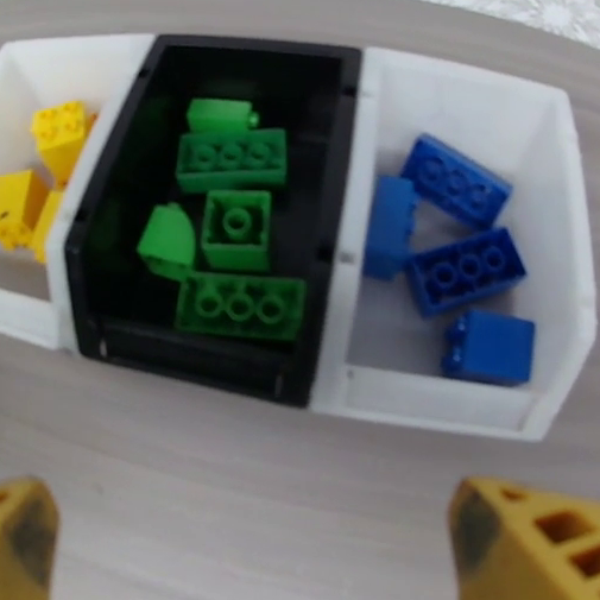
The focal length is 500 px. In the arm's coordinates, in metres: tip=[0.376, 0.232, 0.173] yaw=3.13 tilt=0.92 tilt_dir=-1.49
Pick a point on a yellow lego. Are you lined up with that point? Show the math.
Yellow lego: at (19, 193)
Going straight down, the gripper lands at: (305, 495)
Offset right in the picture ~ -0.169 m
Offset up in the picture ~ 0.171 m
Picture right, in the arm's axes = (cos(yaw), sin(yaw)) = (cos(3.13), sin(3.13)) = (-1.000, 0.012)
Picture up, in the arm's axes = (-sin(yaw), cos(yaw)) = (-0.012, -1.000)
Move = offset right * picture right + offset up * picture up = -0.169 * (-1.000, 0.012) + 0.171 * (-0.012, -1.000) = (0.167, -0.173) m
New position = tip + move = (0.376, 0.232) + (0.167, -0.173) = (0.543, 0.059) m
Length of the move = sqrt(0.167**2 + (-0.173)**2) = 0.240 m
Lined up (within 0.02 m)? 0.240 >= 0.02, so no
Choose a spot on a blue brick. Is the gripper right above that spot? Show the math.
Blue brick: at (446, 176)
Going straight down, the gripper lands at: (305, 495)
Offset right in the picture ~ 0.091 m
Offset up in the picture ~ 0.167 m
Picture right, in the arm's axes = (cos(yaw), sin(yaw)) = (cos(3.13), sin(3.13)) = (-1.000, 0.012)
Picture up, in the arm's axes = (-sin(yaw), cos(yaw)) = (-0.012, -1.000)
Move = offset right * picture right + offset up * picture up = 0.091 * (-1.000, 0.012) + 0.167 * (-0.012, -1.000) = (-0.093, -0.166) m
New position = tip + move = (0.376, 0.232) + (-0.093, -0.166) = (0.283, 0.066) m
Length of the move = sqrt((-0.093)**2 + (-0.166)**2) = 0.190 m
Lined up (within 0.02 m)? 0.190 >= 0.02, so no
